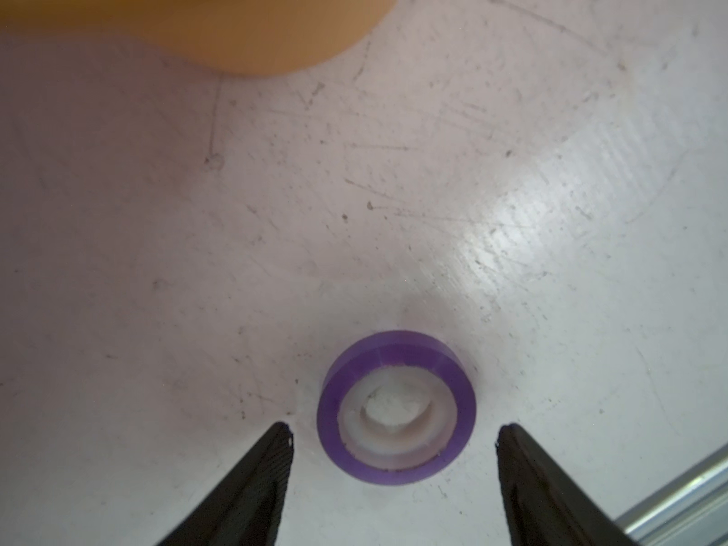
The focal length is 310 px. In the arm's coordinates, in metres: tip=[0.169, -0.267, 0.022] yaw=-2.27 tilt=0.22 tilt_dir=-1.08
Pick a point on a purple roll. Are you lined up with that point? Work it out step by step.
Purple roll: at (396, 416)
Spot straight below the gripper: (389, 410)
Offset right in the picture: about 0.003 m
Offset up in the picture: about -0.002 m
Picture right, in the arm's axes = (cos(yaw), sin(yaw)) = (cos(-2.27), sin(-2.27)) = (-0.644, -0.765)
Picture up, in the arm's axes = (-sin(yaw), cos(yaw)) = (0.765, -0.644)
Move = offset right * picture right + offset up * picture up = 0.003 * (-0.644, -0.765) + (-0.002) * (0.765, -0.644) = (-0.003, -0.001) m
Goal = tip + move = (0.169, -0.267) + (-0.003, -0.001) = (0.166, -0.268) m
Distance to move = sqrt((-0.003)^2 + (-0.001)^2) = 0.003 m
Lined up (within 0.02 m)? 0.003 < 0.02, so yes
